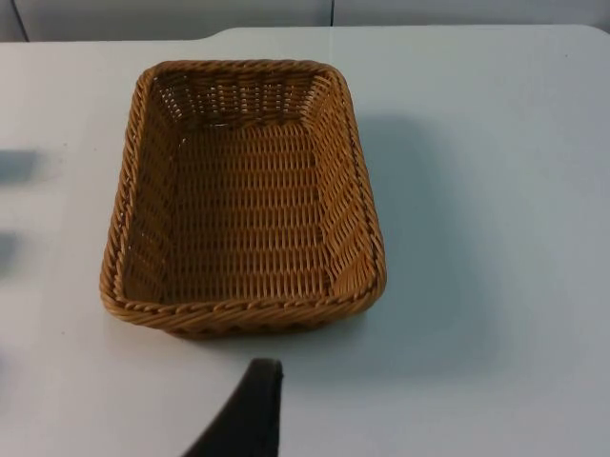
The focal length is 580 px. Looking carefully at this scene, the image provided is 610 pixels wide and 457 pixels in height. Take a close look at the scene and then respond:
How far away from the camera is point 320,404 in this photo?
41.5cm

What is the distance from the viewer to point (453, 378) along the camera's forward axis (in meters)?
0.430

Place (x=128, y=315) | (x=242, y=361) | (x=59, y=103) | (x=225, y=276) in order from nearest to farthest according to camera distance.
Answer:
(x=128, y=315), (x=242, y=361), (x=225, y=276), (x=59, y=103)

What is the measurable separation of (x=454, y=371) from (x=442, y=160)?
0.789 ft

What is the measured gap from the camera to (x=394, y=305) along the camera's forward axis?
0.472 meters

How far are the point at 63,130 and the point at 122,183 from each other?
195mm

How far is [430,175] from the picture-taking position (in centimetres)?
57.4

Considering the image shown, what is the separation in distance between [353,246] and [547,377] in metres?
0.172

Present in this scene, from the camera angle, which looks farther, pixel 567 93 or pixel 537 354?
pixel 567 93

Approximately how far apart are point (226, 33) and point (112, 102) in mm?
185

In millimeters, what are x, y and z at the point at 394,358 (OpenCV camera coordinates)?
(68, 86, 440)

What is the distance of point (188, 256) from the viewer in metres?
0.497

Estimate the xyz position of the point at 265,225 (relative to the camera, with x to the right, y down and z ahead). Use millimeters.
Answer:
(-35, -18, 521)

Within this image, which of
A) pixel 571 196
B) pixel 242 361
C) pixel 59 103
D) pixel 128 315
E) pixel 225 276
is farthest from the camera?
pixel 59 103

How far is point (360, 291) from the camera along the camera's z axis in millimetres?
412

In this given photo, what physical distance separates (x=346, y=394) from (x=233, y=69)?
0.331 m

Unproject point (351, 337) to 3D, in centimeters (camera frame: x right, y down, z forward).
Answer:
(3.7, 7.2, 45.2)

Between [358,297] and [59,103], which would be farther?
[59,103]

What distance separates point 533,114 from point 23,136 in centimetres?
54.2

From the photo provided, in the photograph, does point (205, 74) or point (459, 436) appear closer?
point (459, 436)

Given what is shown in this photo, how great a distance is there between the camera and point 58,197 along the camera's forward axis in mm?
548

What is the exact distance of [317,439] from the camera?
1.308 feet

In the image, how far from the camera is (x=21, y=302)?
470 mm
